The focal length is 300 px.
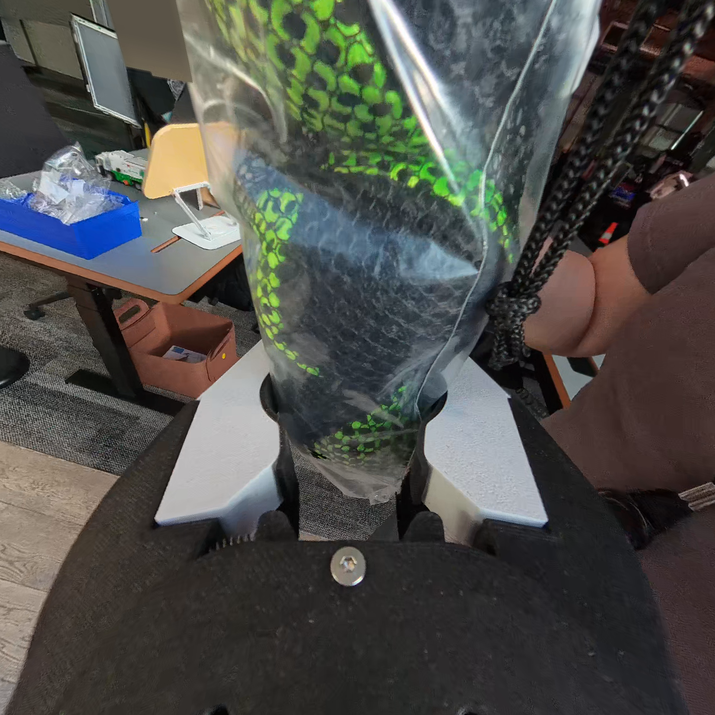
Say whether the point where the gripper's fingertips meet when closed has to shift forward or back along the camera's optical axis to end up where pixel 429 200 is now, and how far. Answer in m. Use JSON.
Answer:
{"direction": "back", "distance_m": 0.097}

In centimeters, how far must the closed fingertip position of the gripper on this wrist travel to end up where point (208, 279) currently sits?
88.0

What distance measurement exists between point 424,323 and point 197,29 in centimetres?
6.7

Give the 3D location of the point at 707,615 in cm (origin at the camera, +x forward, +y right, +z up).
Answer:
(15.2, 17.7, -13.0)

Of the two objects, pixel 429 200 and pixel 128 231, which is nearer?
pixel 429 200

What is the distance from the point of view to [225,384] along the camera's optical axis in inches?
3.84

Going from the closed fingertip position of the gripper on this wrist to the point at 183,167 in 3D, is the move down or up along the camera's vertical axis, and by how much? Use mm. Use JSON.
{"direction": "up", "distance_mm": 536}

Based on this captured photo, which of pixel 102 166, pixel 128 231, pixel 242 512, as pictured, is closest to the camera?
pixel 242 512

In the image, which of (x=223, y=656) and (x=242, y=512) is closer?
(x=223, y=656)

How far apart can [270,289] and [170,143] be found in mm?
984

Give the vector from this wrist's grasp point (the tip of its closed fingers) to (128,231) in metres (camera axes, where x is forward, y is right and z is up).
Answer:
(0.707, -0.656, 0.347)

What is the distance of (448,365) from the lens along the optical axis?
82mm

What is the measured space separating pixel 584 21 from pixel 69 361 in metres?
1.88

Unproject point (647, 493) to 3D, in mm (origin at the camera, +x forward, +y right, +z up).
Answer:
(195, 188, -88)

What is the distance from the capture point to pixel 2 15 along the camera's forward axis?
2.00 m

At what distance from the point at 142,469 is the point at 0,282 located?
241.4 centimetres

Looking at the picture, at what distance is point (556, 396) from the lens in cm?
95.5

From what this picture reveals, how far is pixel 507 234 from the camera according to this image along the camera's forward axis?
0.06 meters

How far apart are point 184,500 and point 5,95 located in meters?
1.94

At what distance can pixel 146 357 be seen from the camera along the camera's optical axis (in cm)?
118.3

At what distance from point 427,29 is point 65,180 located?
1084 millimetres

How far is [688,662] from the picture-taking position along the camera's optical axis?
5.90 inches

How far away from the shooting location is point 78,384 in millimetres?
1294

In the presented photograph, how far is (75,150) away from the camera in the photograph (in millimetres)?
753

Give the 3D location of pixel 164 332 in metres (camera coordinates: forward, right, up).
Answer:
(1.509, -0.969, 0.126)

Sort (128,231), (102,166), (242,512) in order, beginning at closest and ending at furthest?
1. (242,512)
2. (128,231)
3. (102,166)
